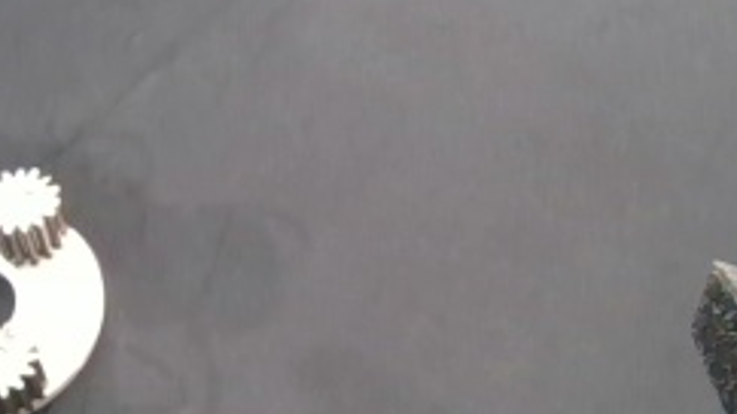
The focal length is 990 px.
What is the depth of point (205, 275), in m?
0.52
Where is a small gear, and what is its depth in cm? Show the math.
Position in the image: (22, 217)
Edge pixels: (10, 171), (40, 261)
Size in pixels = √((40 - 10)² + (261 - 171)²) = 95 px
Actual size ≈ 4.9 cm
Distance from the camera = focal length × actual size / size in pixels = 990 × 4.9 / 95 = 51.1 cm
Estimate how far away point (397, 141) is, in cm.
56.1
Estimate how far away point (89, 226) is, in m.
0.54
